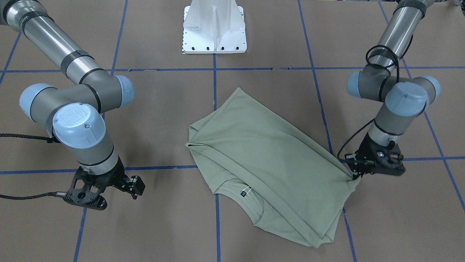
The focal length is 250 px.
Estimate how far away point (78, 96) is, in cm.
52.2
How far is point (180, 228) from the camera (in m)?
0.751
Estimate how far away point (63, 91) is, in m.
0.510
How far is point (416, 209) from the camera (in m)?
0.808
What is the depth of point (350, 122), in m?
0.926
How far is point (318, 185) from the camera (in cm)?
80.1
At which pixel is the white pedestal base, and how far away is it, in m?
(210, 26), 0.976 m
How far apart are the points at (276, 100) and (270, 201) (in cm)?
38.6
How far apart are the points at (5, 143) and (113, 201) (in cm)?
43.0
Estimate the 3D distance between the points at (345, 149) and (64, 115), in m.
0.820
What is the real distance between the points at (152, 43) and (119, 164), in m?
0.647
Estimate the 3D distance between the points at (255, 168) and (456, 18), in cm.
124.5
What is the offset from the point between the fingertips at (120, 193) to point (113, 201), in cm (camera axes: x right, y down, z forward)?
-5.8, 4.5, 8.4
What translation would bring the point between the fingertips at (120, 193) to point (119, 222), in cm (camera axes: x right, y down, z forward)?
-2.8, 10.1, 5.7
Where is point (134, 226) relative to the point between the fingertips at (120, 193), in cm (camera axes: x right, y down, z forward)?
1.9, 11.3, 5.6
